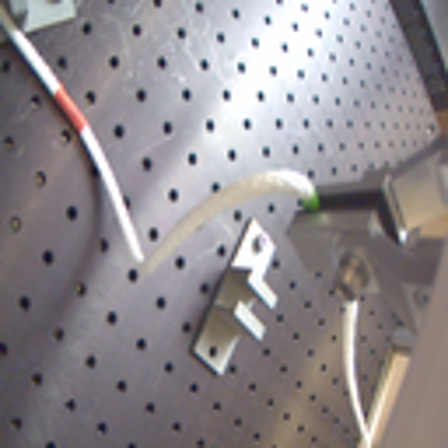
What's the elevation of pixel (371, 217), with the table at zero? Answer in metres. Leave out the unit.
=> 0.163
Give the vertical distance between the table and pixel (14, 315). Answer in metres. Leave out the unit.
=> 0.000
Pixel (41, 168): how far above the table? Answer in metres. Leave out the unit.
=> 0.000
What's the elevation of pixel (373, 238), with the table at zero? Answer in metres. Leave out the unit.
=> 0.166
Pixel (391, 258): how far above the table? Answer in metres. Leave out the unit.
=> 0.174
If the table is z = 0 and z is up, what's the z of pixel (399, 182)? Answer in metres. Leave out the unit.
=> 0.167
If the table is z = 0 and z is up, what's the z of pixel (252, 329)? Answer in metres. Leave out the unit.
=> 0.028
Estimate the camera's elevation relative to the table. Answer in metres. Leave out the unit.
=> 0.225
